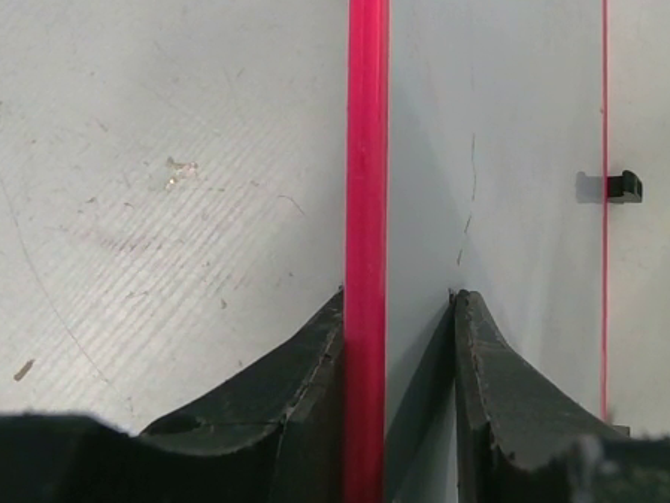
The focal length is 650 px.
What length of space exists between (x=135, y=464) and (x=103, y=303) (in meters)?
0.323

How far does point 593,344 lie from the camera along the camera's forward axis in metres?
0.372

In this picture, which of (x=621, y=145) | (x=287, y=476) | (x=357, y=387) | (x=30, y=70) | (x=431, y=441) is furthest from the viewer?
(x=621, y=145)

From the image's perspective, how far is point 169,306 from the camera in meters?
0.354

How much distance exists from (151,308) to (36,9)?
0.160 metres

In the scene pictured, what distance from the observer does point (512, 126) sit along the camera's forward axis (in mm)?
191

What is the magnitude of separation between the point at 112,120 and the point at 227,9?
0.083 m

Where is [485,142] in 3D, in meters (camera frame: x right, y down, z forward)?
(0.040, -0.029, 0.166)

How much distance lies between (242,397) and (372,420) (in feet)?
0.097

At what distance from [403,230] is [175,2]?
0.280m

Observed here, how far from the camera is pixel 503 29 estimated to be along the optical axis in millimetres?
180

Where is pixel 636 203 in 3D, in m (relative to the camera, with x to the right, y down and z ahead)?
(0.190, -0.030, 0.384)

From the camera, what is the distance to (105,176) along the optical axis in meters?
0.348

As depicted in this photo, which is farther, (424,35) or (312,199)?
(312,199)

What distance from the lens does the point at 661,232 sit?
0.386 metres

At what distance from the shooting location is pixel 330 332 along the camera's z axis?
0.380 feet

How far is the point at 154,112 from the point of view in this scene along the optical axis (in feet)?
1.146

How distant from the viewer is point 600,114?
378mm

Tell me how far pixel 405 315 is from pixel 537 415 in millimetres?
42

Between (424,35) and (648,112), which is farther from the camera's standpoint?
(648,112)

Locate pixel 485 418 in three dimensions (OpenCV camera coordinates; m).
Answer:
(0.019, 0.021, 0.078)

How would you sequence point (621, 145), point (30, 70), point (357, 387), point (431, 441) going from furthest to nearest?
point (621, 145), point (30, 70), point (431, 441), point (357, 387)

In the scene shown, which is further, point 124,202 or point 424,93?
point 124,202
